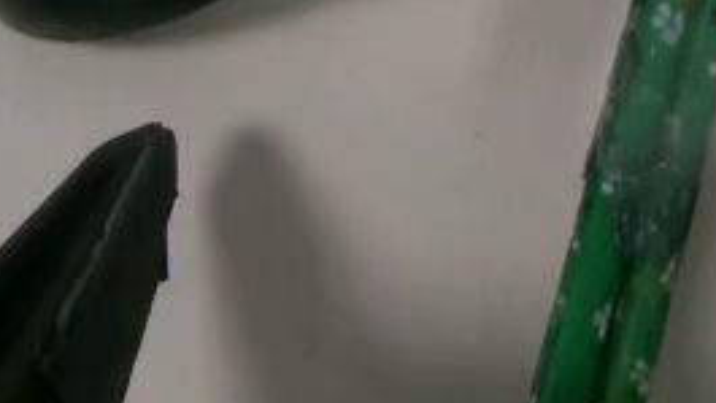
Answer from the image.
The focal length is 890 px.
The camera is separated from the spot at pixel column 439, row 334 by 160 millimetres.
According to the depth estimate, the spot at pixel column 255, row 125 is 171 millimetres from the camera.
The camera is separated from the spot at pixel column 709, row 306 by 153 millimetres.
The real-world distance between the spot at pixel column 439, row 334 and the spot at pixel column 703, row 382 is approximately 48 millimetres.
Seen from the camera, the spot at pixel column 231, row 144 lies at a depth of 171 millimetres.
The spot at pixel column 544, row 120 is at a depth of 162 millimetres.
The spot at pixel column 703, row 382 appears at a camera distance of 151 millimetres.
